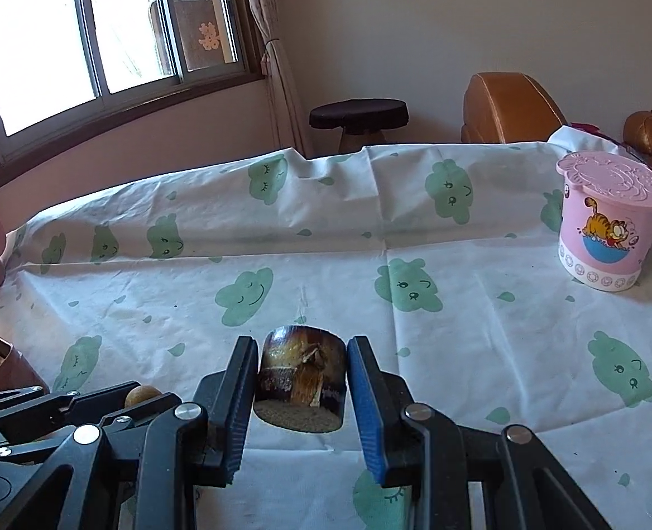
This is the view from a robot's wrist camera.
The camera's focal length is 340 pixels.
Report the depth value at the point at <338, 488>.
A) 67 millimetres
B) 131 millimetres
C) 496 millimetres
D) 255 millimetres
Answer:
B) 131 millimetres
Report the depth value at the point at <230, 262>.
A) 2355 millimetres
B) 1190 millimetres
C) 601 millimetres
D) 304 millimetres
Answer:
D) 304 millimetres
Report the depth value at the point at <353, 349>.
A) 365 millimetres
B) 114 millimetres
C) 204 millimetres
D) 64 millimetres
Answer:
B) 114 millimetres
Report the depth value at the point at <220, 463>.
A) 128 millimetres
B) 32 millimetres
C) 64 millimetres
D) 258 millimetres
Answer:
C) 64 millimetres
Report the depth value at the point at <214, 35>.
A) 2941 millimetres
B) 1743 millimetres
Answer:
B) 1743 millimetres
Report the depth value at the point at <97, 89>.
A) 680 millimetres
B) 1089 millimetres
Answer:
B) 1089 millimetres
